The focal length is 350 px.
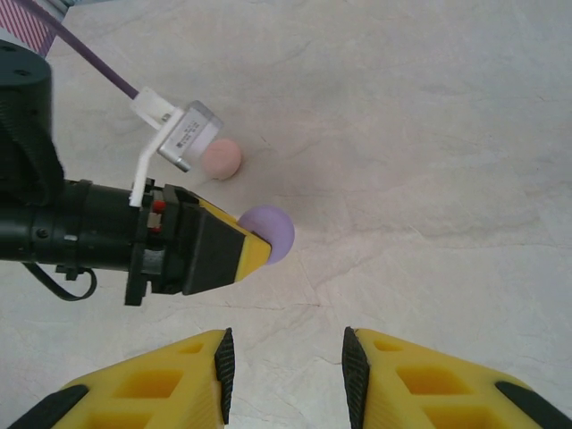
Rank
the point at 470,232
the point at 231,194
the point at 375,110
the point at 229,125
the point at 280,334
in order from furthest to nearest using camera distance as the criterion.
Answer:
the point at 229,125
the point at 231,194
the point at 375,110
the point at 280,334
the point at 470,232

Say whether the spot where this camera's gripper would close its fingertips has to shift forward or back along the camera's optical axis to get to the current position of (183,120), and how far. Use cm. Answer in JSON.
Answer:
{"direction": "forward", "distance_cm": 12.2}

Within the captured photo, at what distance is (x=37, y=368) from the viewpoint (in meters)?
0.435

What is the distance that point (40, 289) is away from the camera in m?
0.475

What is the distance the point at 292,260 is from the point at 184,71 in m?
0.329

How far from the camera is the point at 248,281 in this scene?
0.367 m

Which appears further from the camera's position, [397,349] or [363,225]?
[363,225]

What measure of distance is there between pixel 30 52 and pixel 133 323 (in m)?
0.305

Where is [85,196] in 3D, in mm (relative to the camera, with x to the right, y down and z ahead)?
(-122, -12, 217)

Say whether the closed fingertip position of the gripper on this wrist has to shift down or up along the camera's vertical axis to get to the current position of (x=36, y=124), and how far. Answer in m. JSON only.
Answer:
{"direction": "up", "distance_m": 0.082}

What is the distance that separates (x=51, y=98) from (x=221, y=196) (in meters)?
0.234

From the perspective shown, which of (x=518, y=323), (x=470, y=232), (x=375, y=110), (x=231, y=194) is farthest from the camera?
(x=231, y=194)

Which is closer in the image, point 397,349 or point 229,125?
point 397,349

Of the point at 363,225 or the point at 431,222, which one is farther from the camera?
the point at 363,225

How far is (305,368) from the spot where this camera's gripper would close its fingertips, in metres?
0.252

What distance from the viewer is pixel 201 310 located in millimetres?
377

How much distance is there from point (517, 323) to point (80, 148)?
589 mm

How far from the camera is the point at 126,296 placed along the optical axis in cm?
20.9

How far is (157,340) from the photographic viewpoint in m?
0.386

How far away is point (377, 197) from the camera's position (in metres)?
0.345

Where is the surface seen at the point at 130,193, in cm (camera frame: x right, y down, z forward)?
(-10.1, -1.5, 23.4)

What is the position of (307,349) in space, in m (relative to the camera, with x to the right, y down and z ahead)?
(0.023, 0.125, 0.325)

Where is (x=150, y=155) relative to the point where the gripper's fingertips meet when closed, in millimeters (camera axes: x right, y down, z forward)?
(-81, -72, 120)

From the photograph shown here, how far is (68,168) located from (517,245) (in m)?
0.583

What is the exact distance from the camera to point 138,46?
560 millimetres

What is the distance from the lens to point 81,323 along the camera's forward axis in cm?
43.2

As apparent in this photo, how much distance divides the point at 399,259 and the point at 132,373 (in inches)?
11.29
